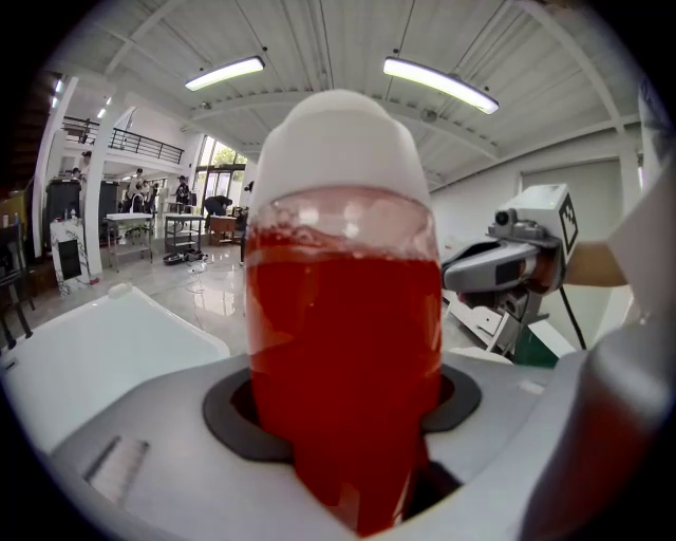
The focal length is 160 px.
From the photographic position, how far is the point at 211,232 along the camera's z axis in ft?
10.751

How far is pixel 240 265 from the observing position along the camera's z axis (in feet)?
8.190

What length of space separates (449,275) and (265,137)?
455.8cm

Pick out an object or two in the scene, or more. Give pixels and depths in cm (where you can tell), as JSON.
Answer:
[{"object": "white cap", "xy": [340, 148], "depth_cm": 4.9}, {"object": "white bathtub", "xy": [95, 355]}]

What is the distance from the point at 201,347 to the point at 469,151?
3.768 meters

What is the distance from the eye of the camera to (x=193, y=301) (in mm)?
1238

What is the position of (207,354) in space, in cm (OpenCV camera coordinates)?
(-38.8, 24.9, 34.8)

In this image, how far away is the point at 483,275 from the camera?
10.1cm

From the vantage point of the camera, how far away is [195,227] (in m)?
2.855

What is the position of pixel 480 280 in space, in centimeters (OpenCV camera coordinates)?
(11.0, 0.9, 10.2)

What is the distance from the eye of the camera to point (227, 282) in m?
1.811

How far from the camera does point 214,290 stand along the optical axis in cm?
155.7

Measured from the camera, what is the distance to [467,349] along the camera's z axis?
1.077 meters
